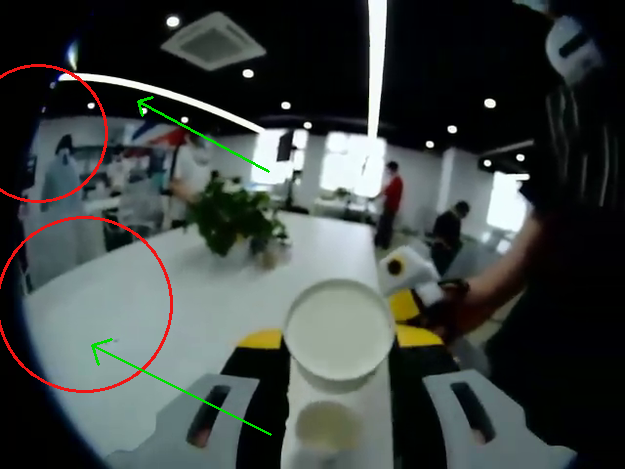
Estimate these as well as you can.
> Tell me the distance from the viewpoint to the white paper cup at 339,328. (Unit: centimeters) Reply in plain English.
I'd estimate 9.2 cm.
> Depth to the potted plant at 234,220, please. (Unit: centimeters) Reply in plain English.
The potted plant at 234,220 sits about 64.6 cm away.
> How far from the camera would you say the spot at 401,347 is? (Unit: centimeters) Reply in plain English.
Somewhere near 7.9 cm.
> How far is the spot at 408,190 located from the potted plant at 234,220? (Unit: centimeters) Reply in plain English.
486.2 cm or so.
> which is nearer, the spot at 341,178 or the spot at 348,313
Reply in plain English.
The closer one is the spot at 348,313.
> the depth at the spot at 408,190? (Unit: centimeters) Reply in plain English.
About 482.2 cm from the camera.
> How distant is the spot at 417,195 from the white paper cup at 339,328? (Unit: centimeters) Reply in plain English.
I get 528.9 cm.
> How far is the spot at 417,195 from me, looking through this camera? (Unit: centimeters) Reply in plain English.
That's 480.9 cm.
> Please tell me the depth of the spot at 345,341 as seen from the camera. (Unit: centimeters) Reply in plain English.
8.7 cm.
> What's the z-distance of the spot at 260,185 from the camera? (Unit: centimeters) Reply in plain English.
About 506.0 cm from the camera.
